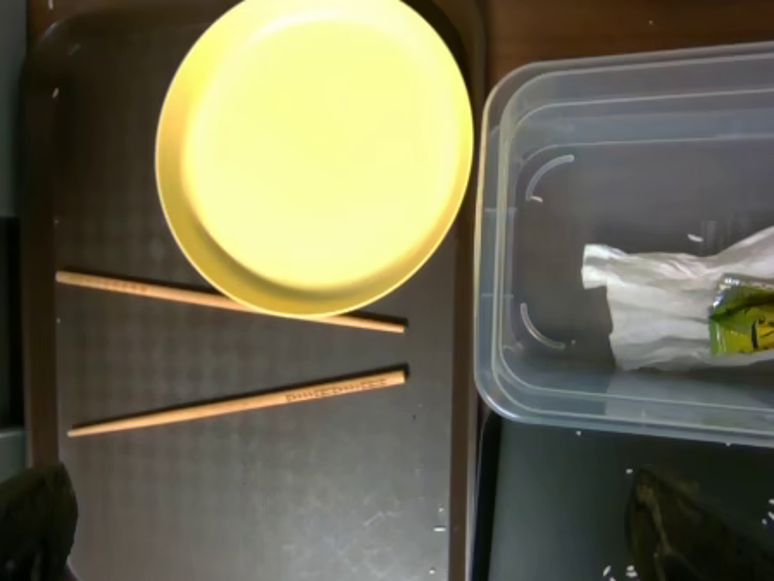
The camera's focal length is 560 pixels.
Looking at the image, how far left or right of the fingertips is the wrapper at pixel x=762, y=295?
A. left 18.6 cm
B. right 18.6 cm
B
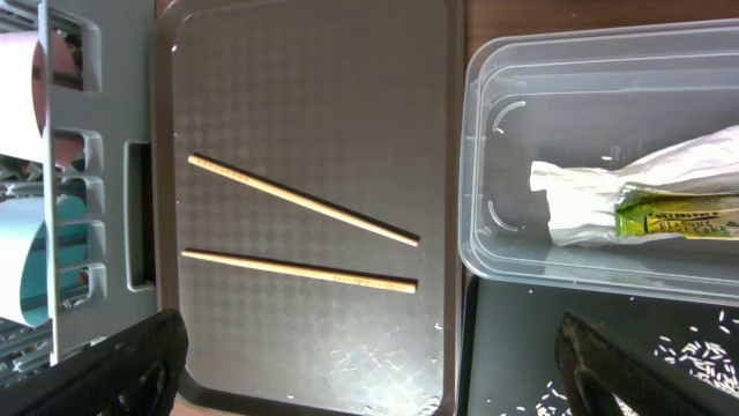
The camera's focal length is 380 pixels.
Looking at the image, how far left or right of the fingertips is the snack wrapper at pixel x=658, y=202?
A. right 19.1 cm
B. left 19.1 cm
A
